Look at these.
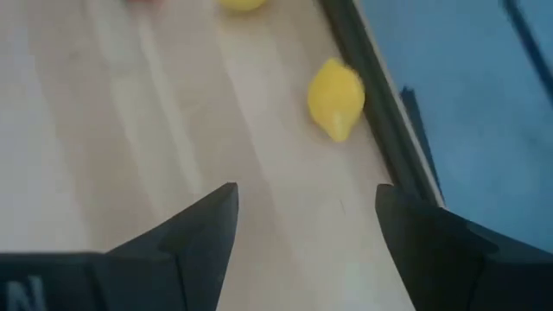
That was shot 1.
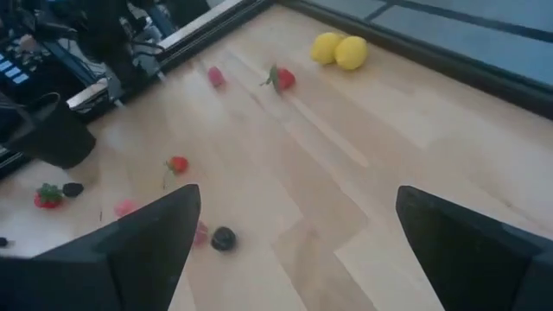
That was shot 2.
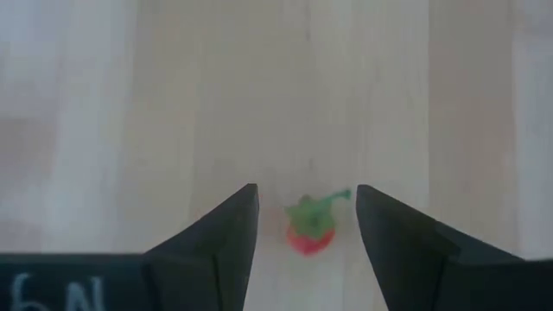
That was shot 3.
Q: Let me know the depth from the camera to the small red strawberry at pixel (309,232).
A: ~158 millimetres
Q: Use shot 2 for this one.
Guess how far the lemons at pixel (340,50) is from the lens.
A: ~397 millimetres
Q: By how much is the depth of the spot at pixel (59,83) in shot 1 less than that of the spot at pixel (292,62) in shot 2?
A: 253 millimetres
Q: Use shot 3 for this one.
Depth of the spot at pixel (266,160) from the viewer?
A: ~165 millimetres
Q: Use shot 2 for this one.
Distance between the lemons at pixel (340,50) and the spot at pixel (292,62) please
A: ~96 millimetres
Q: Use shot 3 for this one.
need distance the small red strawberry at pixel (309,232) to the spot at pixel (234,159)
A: ~61 millimetres
